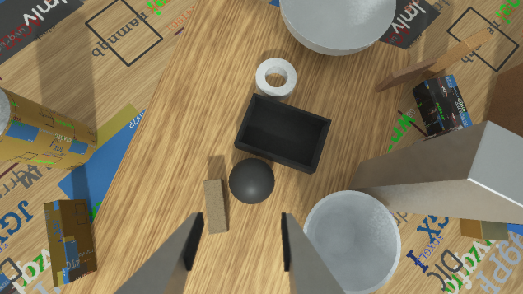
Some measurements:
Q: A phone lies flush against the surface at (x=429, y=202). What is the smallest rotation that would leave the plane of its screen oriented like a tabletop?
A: around 90 degrees
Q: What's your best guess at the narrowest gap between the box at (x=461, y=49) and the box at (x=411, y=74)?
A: around 0.5 inches
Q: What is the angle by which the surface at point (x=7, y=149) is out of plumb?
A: around 0 degrees
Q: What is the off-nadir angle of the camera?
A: around 12 degrees
